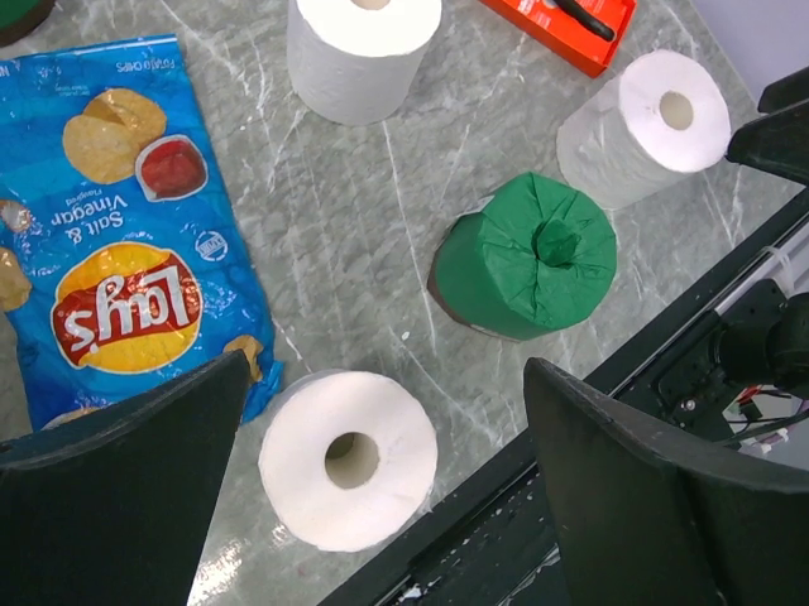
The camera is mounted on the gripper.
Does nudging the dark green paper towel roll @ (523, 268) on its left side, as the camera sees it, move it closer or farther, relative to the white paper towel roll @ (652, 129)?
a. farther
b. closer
b
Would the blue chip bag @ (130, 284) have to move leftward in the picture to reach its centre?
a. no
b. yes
a
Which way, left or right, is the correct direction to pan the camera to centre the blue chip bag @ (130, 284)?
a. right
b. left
b
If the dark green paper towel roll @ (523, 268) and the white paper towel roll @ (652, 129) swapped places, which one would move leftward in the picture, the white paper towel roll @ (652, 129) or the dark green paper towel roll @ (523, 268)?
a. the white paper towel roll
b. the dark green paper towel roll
a
